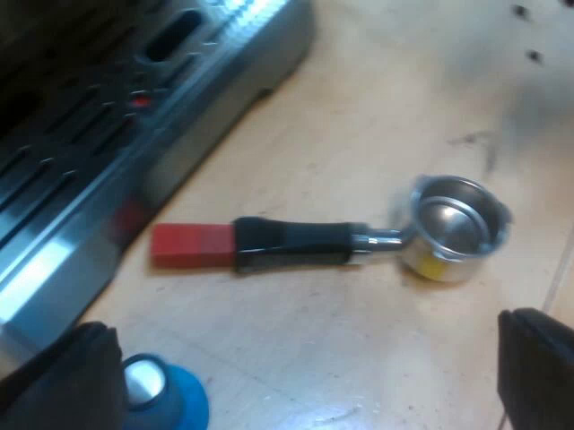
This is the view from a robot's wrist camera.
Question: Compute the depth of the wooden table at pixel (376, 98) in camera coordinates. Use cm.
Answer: 41.3 cm.

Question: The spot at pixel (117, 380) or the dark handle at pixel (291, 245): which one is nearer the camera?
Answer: The spot at pixel (117, 380).

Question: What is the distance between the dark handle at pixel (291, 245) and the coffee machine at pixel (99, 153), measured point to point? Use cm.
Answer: 11.7 cm.

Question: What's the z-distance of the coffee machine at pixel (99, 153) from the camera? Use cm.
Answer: 29.6 cm.

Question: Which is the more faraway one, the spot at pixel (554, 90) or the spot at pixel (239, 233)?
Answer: The spot at pixel (554, 90).

